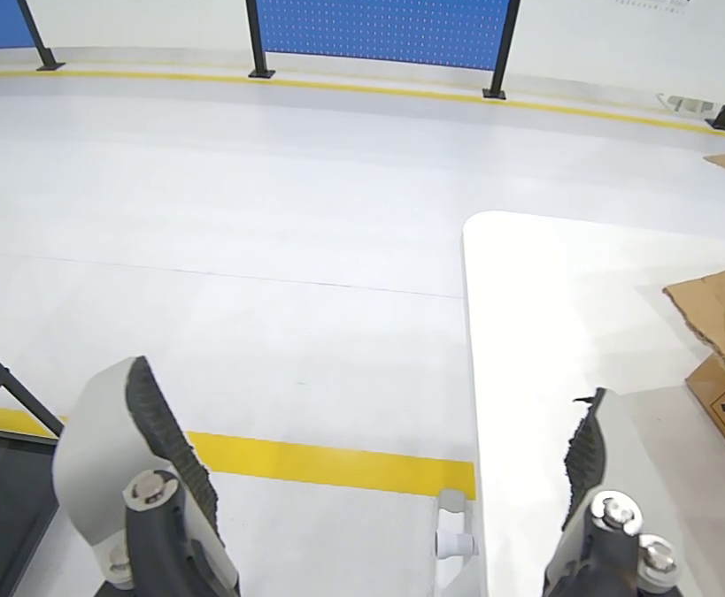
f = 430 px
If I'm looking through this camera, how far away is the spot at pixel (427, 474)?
96 centimeters
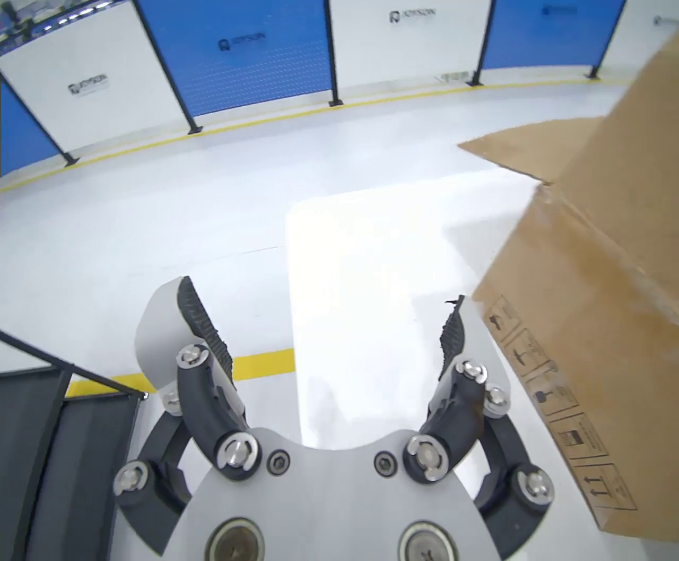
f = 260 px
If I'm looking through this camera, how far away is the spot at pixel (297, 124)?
219 centimeters
